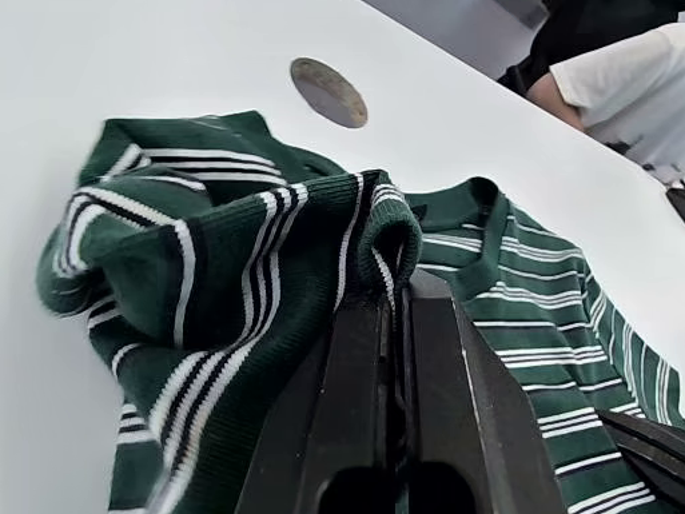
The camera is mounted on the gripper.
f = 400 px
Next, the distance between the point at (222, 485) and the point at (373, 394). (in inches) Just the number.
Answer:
1.5
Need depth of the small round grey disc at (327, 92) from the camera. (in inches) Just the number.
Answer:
10.8
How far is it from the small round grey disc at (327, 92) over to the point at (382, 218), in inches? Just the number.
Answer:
8.4
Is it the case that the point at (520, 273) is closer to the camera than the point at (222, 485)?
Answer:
no
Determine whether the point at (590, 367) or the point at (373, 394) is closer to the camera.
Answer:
point at (373, 394)
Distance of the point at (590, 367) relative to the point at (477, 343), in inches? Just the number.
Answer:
9.7
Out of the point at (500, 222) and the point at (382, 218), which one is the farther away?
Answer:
point at (500, 222)
